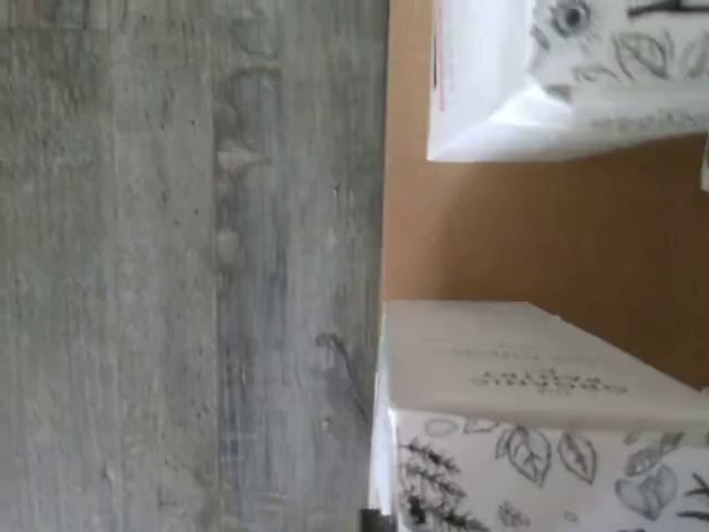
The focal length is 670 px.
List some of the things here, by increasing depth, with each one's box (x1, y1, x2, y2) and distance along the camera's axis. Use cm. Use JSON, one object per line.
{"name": "white patterned box", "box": [428, 0, 709, 162], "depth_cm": 14.1}
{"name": "brown cardboard sheet", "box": [383, 0, 709, 387], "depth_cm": 31.1}

